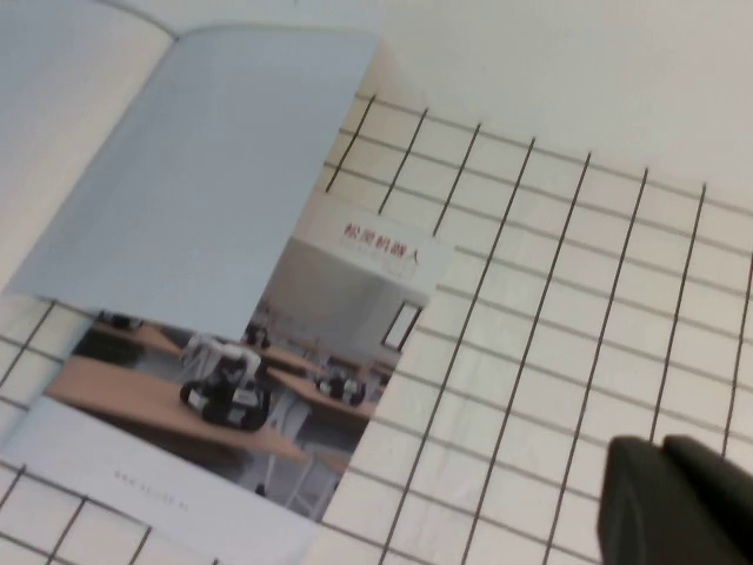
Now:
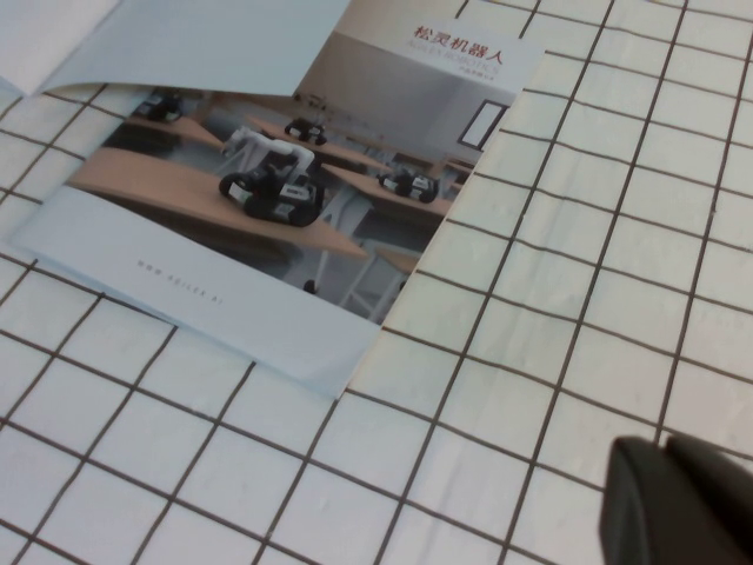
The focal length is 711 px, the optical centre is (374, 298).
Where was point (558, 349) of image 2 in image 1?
[459, 542]
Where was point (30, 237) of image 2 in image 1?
[19, 447]
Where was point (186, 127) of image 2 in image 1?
[148, 335]
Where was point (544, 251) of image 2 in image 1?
[450, 448]
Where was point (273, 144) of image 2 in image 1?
[225, 349]
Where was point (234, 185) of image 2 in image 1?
[193, 392]
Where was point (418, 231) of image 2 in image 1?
[348, 434]
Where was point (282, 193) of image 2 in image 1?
[235, 399]
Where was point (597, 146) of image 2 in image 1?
[494, 345]
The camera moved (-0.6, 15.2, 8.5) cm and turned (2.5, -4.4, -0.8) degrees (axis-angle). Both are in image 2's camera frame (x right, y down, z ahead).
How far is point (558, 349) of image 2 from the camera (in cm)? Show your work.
Match in image 1: (459, 542)
Lens distortion: small
Without the rotation = (459, 542) rotated by (-2.5, 4.4, 0.8) degrees = (513, 582)
Shift in y = 582 - 349 = 233 px
Pixels from centre = 582 - 298 = 284 px
Depth = (focal length * move down - pixels from centre * move ahead) / shift = (711 * 15.2 - 284 * 8.5) / 233 = (10807.2 - 2414) / 233 = 8393.2 / 233 = 36.0 cm
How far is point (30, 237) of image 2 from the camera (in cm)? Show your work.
Match in image 1: (19, 447)
Lens distortion: small
Without the rotation = (19, 447) rotated by (-2.5, 4.4, 0.8) degrees = (80, 469)
Shift in y = 469 - 237 = 232 px
Pixels from centre = 469 - 298 = 171 px
Depth = (focal length * move down - pixels from centre * move ahead) / shift = (711 * 15.2 - 171 * 8.5) / 232 = (10807.2 - 1453.5) / 232 = 9353.7 / 232 = 40.3 cm
